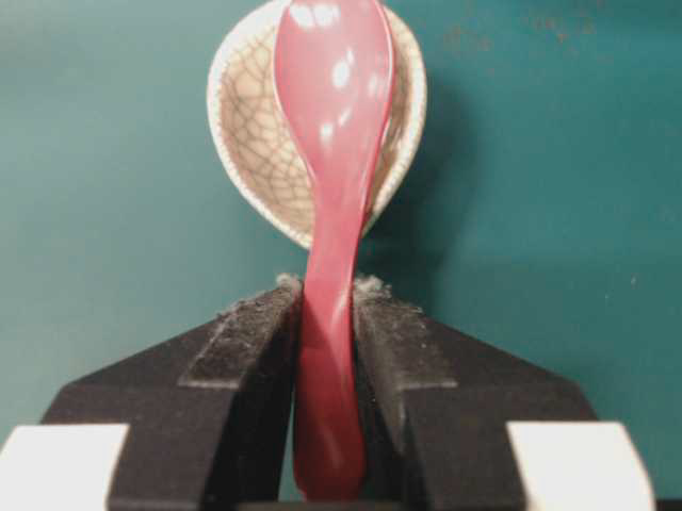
**Could you check if the spot at column 128, row 276 is closer to the camera than 14 cm? (yes/no)**
No.

**How far is the spot at column 444, row 195 away from the spot at column 618, row 386? Answer in a sentence.**
The distance is about 7.1 cm.

**Tell me how far into the scene the spot at column 238, row 81 sits, measured from the camera. Tell me briefly.**
Maybe 19.6 cm.

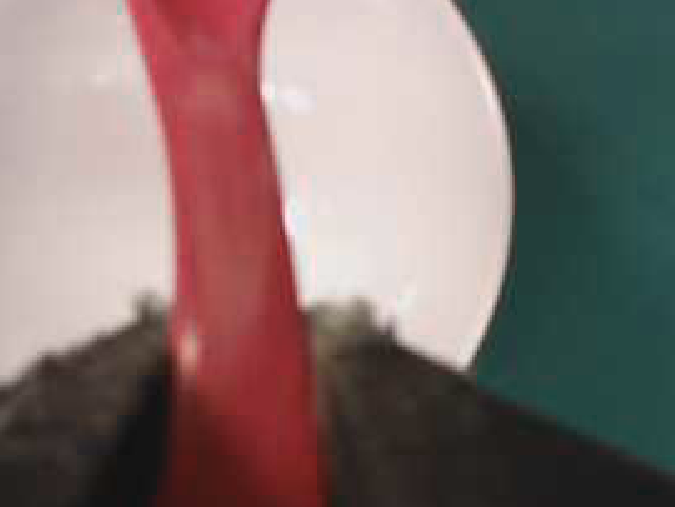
**Could you check if the spot at column 668, row 56 is closer to the camera than 30 cm? (yes/no)**
No.

**How far is the spot at column 541, row 181 away from the spot at column 198, row 420? Answer in a sentence.**
The distance is about 26.9 cm.

**Tell me how far into the scene the spot at column 541, row 181 sits, measured from the camera. Tell me briefly.**
Maybe 40.8 cm.

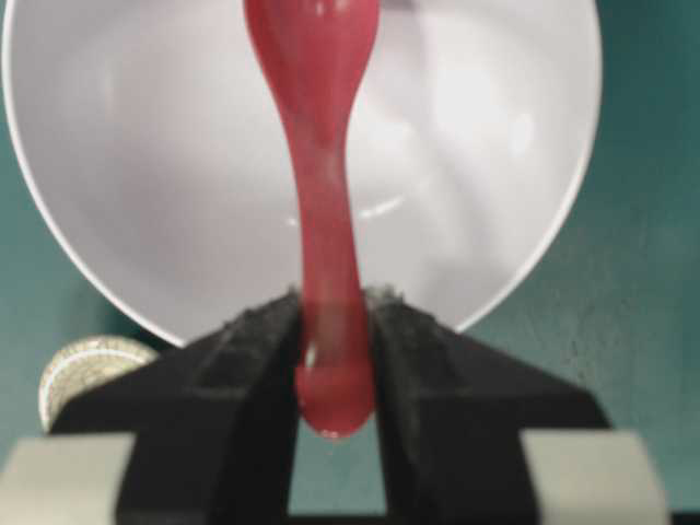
**Could you check if the spot at column 136, row 142 is closer to the camera than 40 cm? (yes/no)**
Yes.

**How far is the spot at column 599, row 368 away from the spot at column 673, row 195? Answer in a sentence.**
The distance is about 7.0 cm.

**Tell me how far into the scene the spot at column 673, row 195 sits, measured from the camera. Tell me briefly.**
Maybe 25.0 cm.

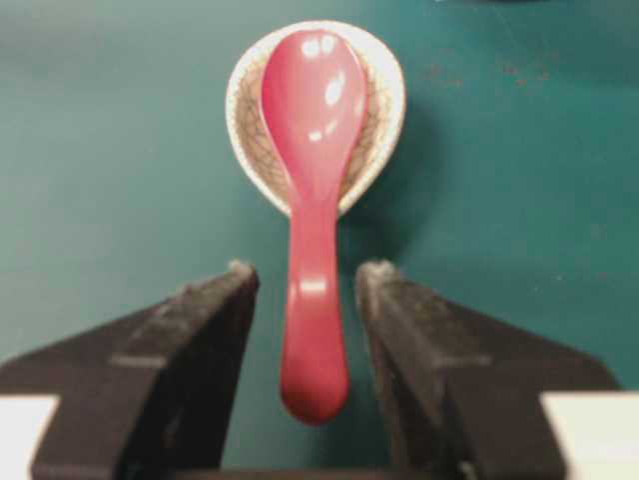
**Could you check if the spot at column 286, row 146 is closer to the camera than 40 cm? (yes/no)**
Yes.

**How far is the spot at column 544, row 184 away from the spot at column 338, row 396? Answer in a sentence.**
The distance is about 12.4 cm.

**Tell me how far into the scene the spot at column 338, row 396 sits, measured from the camera. Tell me briefly.**
Maybe 14.5 cm.

